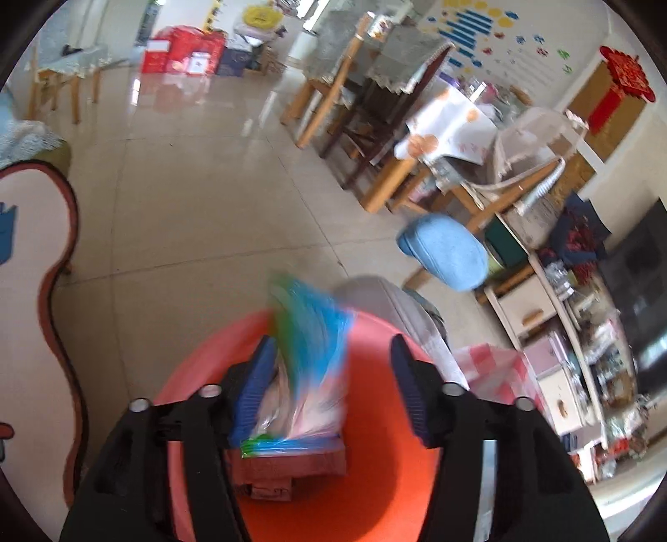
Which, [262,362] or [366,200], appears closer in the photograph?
[262,362]

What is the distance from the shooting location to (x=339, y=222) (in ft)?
3.725

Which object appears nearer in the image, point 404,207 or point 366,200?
point 366,200

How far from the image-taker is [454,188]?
3.714 feet

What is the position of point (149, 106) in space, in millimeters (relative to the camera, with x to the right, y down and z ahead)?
(-1167, -1064, 1019)

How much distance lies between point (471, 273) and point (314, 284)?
50.7 cm

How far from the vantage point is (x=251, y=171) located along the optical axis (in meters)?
1.062

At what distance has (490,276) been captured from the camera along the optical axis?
1.335m

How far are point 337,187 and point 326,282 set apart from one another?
0.644 metres

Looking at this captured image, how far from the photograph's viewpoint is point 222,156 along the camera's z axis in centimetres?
103.0

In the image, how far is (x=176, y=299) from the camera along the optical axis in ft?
1.962

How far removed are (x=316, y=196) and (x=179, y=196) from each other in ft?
2.048

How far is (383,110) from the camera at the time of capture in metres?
1.079

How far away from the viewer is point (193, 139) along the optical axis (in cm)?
100.3

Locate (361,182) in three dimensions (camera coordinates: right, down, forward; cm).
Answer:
(14.5, -51.6, 136.4)

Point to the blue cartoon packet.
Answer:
[308, 367]

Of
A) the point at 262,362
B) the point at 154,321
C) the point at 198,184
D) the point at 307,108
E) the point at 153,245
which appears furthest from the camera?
the point at 307,108

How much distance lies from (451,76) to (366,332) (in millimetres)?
1209
